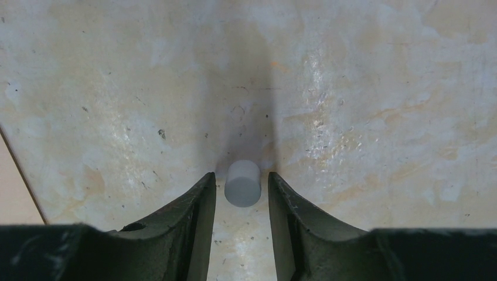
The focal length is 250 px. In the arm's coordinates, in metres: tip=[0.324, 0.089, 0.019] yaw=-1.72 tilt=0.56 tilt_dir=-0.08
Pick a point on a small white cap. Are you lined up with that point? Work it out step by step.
Small white cap: pixel (242, 187)
Going straight down, the gripper lands at: (241, 177)
Gap right in the picture ≈ 0.001 m
Gap up in the picture ≈ 0.000 m
Picture right, in the arm's axes = (cos(yaw), sin(yaw)) = (cos(-1.72), sin(-1.72)) = (-0.149, -0.989)
Picture up, in the arm's axes = (-sin(yaw), cos(yaw)) = (0.989, -0.149)
Move = gap right × picture right + gap up × picture up = 0.001 × (-0.149, -0.989) + 0.000 × (0.989, -0.149) = (0.000, -0.001) m
Goal = tip + move = (0.324, 0.089) + (0.000, -0.001) = (0.324, 0.088) m
Distance to move = √(0.000² + (-0.001)²) = 0.001 m
Lined up (within 0.02 m)? 0.001 < 0.02, so yes
